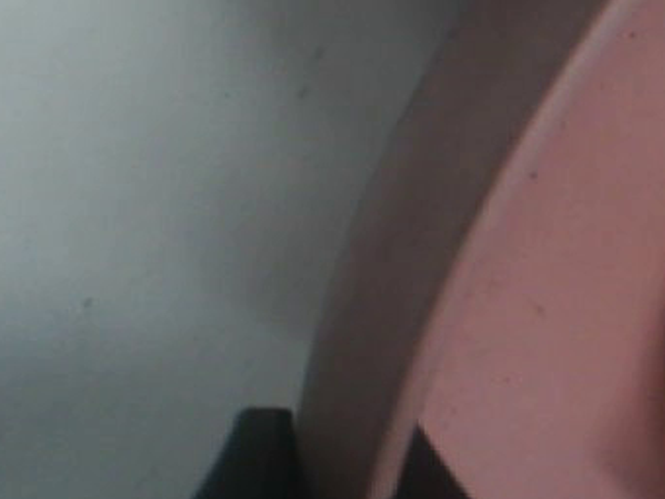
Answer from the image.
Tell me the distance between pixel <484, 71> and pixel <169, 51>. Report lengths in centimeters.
Straight line: 14 centimeters.

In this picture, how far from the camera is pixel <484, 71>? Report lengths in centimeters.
Estimated at 8 centimeters.

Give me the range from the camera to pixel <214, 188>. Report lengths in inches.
That's 9 inches.

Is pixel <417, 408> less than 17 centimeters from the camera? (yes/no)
Yes.

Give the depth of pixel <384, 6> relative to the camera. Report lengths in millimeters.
Maybe 242 millimeters.

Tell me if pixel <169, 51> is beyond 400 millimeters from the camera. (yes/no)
No.

